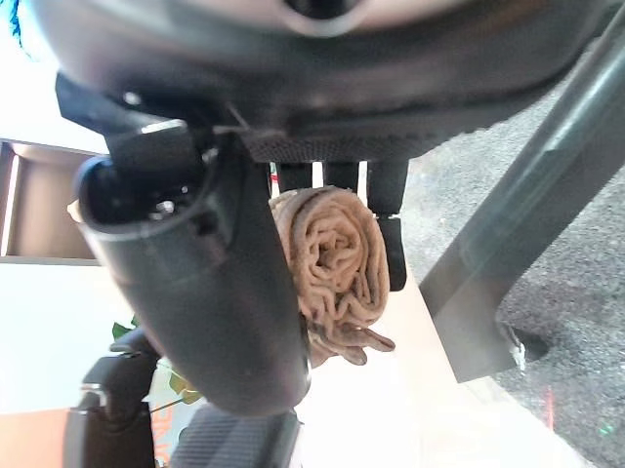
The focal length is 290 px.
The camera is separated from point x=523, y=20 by 42 mm.
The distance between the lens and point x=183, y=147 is 57 mm.
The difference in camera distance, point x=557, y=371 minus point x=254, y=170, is 450 mm.
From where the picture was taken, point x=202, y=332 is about 73 mm away.
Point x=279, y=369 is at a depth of 89 mm.
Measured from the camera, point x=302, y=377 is 97 mm away.
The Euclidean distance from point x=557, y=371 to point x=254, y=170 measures 680 mm.
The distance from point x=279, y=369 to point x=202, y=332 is 29 mm.
